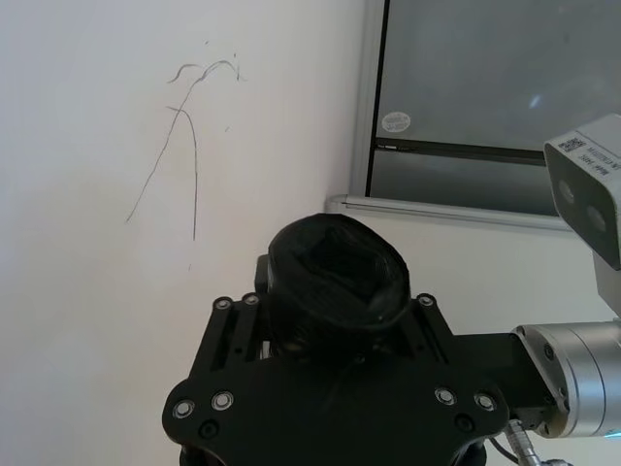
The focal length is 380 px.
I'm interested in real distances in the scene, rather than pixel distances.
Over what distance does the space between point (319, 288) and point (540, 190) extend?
112.1cm

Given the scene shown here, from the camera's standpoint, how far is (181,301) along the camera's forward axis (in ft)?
1.081

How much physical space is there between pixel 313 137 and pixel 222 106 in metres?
0.326

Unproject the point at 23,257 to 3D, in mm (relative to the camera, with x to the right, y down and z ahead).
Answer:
(-136, 11, 180)

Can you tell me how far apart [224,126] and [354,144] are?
0.771 m

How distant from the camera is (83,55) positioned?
187 mm

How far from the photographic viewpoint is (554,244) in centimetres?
75.6

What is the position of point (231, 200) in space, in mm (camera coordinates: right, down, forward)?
(-78, -34, 382)

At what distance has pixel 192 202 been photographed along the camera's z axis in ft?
1.023

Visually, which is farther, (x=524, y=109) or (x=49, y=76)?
(x=524, y=109)

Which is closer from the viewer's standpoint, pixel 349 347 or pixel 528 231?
pixel 349 347

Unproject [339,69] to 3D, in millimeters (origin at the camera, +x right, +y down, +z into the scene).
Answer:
(58, -326, 753)

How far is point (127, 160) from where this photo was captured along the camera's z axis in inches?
9.08

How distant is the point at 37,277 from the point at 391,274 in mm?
175

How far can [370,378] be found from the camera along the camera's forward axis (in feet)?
0.403

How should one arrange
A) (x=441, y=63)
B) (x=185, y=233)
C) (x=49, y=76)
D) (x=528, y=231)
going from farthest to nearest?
(x=441, y=63) → (x=528, y=231) → (x=185, y=233) → (x=49, y=76)

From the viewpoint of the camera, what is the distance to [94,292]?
0.763 ft

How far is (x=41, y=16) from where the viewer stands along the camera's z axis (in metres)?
0.164

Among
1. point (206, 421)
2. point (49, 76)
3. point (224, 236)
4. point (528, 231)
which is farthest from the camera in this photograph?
point (528, 231)

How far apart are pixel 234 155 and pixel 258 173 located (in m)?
0.070

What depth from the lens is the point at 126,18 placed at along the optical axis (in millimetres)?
210

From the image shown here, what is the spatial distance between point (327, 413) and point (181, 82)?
0.796 ft

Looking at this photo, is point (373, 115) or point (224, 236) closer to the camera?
point (224, 236)
